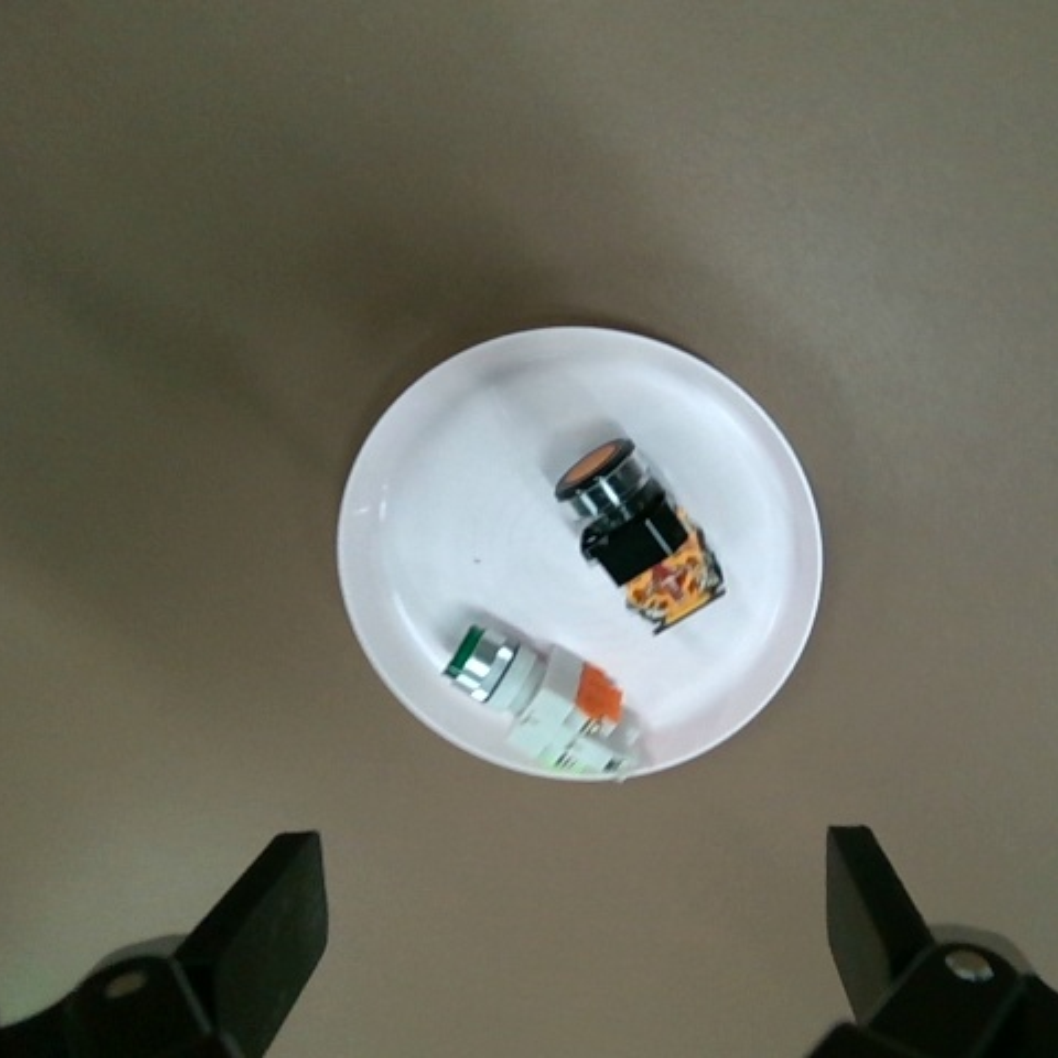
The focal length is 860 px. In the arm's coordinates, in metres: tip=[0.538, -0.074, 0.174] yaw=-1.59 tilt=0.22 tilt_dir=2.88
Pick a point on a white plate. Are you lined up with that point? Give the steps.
White plate: at (428, 530)
Going straight down, the gripper lands at: (618, 560)
Offset right in the image: about -0.076 m
Offset up in the image: about 0.002 m
Image right, in the arm's axes = (cos(yaw), sin(yaw)) = (cos(-1.59), sin(-1.59)) = (-0.019, -1.000)
Image up, in the arm's axes = (-sin(yaw), cos(yaw)) = (1.000, -0.019)
Move = offset right * image right + offset up * image up = -0.076 * (-0.019, -1.000) + 0.002 * (1.000, -0.019) = (0.003, 0.076) m
New position = tip + move = (0.538, -0.074) + (0.003, 0.076) = (0.541, 0.002) m
Distance to move = sqrt(0.003^2 + 0.076^2) = 0.076 m
Lined up (within 0.02 m)? 0.076 >= 0.02, so no
